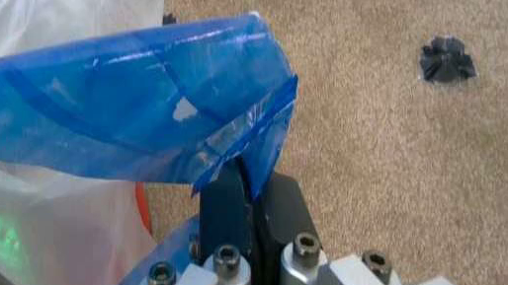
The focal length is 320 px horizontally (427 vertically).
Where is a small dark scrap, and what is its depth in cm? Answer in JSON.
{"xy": [445, 64], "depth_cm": 37.4}
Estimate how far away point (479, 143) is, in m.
0.34
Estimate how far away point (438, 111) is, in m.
0.35
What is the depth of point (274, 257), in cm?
9.7
